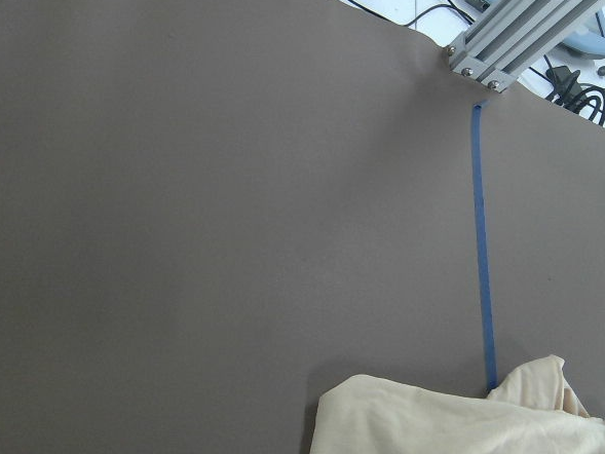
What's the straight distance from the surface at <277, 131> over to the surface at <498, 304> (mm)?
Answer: The distance of the surface at <277, 131> from the surface at <498, 304> is about 218 millimetres.
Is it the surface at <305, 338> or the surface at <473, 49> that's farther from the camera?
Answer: In this photo, of the surface at <305, 338> and the surface at <473, 49>, the more distant one is the surface at <473, 49>.
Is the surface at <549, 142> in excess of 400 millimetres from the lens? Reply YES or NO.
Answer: YES
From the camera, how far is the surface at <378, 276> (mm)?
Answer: In camera coordinates, the surface at <378, 276> has a depth of 339 millimetres.
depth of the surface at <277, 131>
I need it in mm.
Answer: Measured from the camera, the surface at <277, 131> is 352 millimetres away.
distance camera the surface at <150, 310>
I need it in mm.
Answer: From the lens, the surface at <150, 310> is about 267 millimetres away.
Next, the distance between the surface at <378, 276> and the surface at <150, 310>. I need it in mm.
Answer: The surface at <150, 310> lies at a distance from the surface at <378, 276> of about 157 millimetres.
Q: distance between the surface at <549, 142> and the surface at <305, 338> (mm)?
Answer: The distance separating the surface at <549, 142> and the surface at <305, 338> is roughly 351 millimetres.
